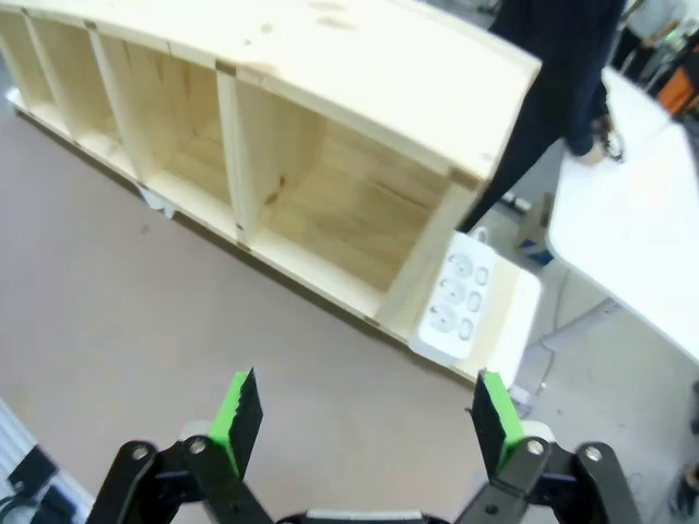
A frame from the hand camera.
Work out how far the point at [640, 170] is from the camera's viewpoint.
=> ~91.9 centimetres
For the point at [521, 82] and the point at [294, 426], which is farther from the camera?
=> the point at [294, 426]
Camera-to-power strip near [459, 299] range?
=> ~48.6 centimetres
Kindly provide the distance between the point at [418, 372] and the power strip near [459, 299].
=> ~12.0 centimetres
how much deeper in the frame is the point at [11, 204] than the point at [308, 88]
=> ~27.6 centimetres
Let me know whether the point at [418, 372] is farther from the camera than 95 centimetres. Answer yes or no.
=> no
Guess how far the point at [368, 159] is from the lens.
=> ~52.7 centimetres
